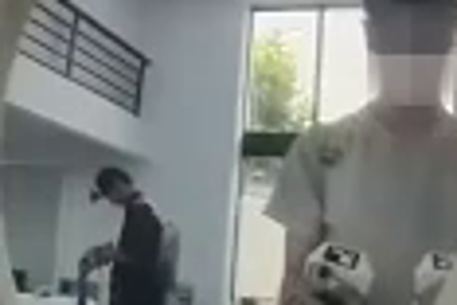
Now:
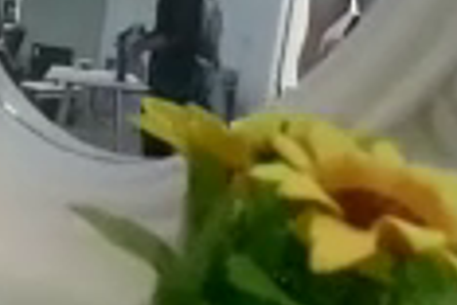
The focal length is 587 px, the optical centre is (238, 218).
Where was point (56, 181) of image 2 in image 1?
out of view
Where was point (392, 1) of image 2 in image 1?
out of view
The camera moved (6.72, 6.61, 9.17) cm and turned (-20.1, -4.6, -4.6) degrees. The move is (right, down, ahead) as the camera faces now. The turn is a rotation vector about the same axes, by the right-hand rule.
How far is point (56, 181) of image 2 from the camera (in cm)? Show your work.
In image 1: out of view, so can't triangulate
Depth by eye ≈ 37.1 cm
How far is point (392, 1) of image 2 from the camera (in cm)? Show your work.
In image 1: out of view, so can't triangulate
Depth by eye ≈ 25.8 cm
